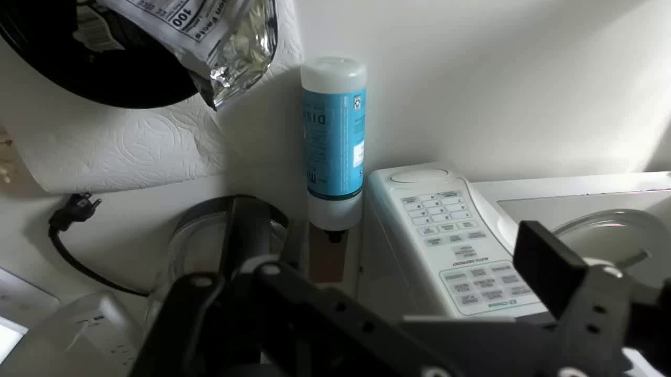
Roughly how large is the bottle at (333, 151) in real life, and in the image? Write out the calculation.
Actual span ~ 19.8 cm
Edges: (333, 57), (333, 241)
Apparent span = 241 - 57 = 184 px
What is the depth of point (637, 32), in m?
0.41
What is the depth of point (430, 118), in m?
0.43
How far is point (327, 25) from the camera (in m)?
0.36
